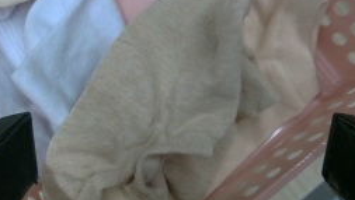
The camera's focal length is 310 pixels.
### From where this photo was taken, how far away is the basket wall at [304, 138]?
Roughly 6.8 inches.

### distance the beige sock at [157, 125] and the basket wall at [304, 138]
Roughly 3.2 inches.

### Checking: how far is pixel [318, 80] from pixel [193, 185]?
Roughly 4.3 inches.

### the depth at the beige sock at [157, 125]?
Roughly 6.4 inches.

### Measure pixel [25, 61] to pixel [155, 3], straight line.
Roughly 3.1 inches.

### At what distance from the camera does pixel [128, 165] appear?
Roughly 6.1 inches.

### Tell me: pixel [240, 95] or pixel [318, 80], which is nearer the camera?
Pixel [240, 95].

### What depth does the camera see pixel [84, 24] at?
Roughly 6.9 inches.

